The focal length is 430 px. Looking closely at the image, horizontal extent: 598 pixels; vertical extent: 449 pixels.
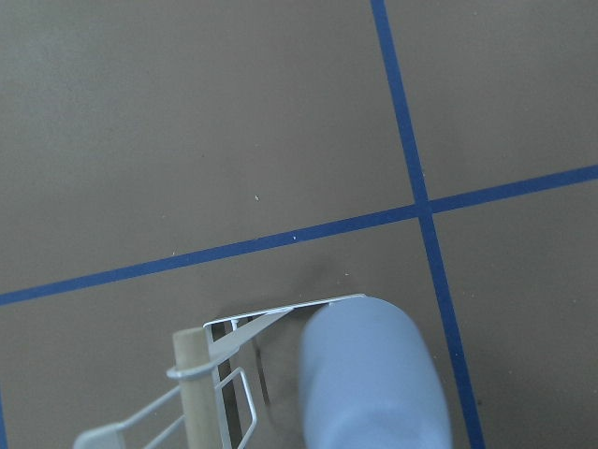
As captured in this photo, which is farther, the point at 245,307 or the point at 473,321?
the point at 245,307

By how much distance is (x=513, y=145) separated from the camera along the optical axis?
0.32 metres

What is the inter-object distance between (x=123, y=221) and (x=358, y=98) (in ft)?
0.74

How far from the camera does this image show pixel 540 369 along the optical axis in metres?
0.31

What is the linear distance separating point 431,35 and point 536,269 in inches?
7.56

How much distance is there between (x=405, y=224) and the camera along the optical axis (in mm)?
331

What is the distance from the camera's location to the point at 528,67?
31.9 cm

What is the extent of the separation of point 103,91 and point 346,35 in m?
0.22

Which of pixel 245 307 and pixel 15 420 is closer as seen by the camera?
pixel 245 307

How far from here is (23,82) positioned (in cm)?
40.7

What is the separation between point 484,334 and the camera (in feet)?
1.04

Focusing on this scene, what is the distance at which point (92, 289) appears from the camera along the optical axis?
38.2cm

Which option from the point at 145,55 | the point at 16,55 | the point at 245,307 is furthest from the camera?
the point at 16,55

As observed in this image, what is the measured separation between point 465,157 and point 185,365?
0.822 ft

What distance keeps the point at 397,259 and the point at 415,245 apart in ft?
0.06

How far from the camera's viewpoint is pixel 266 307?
1.148ft

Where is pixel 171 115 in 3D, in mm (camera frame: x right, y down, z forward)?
(-110, -94, 375)

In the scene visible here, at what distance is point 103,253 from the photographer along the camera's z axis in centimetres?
38.2

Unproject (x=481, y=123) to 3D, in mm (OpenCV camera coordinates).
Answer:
(136, -75, 323)

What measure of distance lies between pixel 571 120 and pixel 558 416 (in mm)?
211

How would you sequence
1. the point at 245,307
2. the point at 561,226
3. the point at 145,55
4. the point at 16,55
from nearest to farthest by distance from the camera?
the point at 561,226 < the point at 245,307 < the point at 145,55 < the point at 16,55

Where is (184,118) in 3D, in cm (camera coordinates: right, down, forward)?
(-9.8, -9.1, 37.2)
